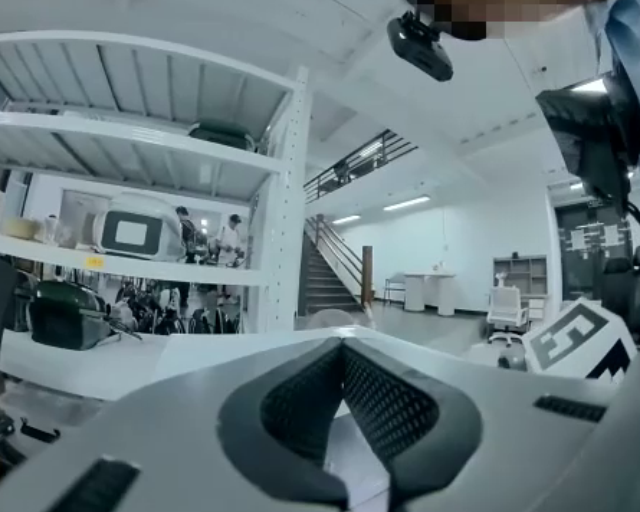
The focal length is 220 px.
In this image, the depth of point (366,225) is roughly 5.43 metres.
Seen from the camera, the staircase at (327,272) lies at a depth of 4.41 metres.
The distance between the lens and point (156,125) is 1.02 metres.
